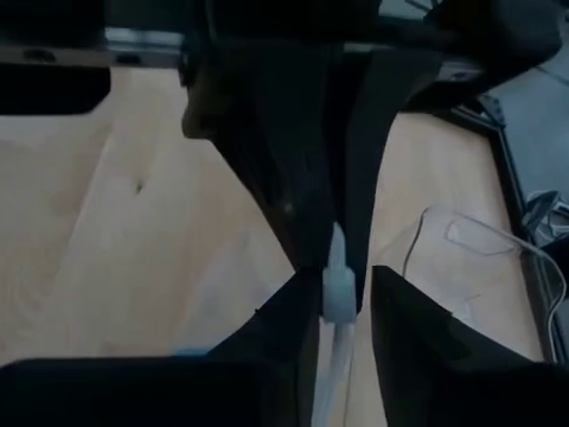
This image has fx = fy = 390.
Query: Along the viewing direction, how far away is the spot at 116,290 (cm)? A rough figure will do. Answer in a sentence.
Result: Relative to the camera, the spot at 116,290 sits at a depth of 30 centimeters.
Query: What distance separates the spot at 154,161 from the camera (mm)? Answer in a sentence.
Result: From where the picture was taken, the spot at 154,161 is about 364 millimeters away.
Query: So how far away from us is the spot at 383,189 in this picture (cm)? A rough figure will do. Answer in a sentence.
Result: The depth of the spot at 383,189 is 47 centimeters.
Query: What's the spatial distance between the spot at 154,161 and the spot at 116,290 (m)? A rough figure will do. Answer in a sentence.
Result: As the crow flies, the spot at 154,161 to the spot at 116,290 is 0.12 meters.
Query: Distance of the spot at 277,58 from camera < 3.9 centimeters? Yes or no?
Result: No.
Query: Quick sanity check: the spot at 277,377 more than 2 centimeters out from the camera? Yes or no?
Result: Yes.
